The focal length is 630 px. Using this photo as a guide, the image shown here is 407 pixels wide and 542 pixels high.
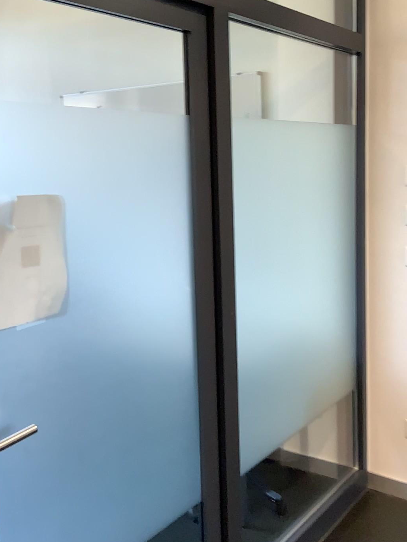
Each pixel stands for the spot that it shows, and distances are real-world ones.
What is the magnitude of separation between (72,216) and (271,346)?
1.03m

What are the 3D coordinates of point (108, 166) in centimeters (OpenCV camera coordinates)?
(-25, -27, 163)

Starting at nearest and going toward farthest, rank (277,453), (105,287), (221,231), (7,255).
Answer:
(7,255)
(105,287)
(221,231)
(277,453)

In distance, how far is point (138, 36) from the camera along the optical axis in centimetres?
355

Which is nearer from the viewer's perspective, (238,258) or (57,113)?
(57,113)

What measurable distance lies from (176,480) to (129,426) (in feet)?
1.04

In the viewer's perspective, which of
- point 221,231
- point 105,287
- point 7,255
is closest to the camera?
point 7,255

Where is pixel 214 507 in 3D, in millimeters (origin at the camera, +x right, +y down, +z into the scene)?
(37, 742, 2057)

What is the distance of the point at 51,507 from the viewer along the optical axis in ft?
5.19

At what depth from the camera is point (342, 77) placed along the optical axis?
2822mm

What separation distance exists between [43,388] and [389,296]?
1.84 meters

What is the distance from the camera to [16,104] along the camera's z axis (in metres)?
1.41

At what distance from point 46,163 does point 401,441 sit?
223 centimetres

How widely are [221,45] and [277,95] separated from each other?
4.09 ft

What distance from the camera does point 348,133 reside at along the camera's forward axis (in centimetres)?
289

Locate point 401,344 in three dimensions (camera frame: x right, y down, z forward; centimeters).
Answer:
(91, 33, 289)

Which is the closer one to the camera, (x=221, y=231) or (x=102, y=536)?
(x=102, y=536)

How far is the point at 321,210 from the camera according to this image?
2.83 metres

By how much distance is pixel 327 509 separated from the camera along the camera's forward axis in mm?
2765

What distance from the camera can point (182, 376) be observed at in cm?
198

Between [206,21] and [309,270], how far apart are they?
44.1 inches

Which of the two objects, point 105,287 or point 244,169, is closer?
point 105,287

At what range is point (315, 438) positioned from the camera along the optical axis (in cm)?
320
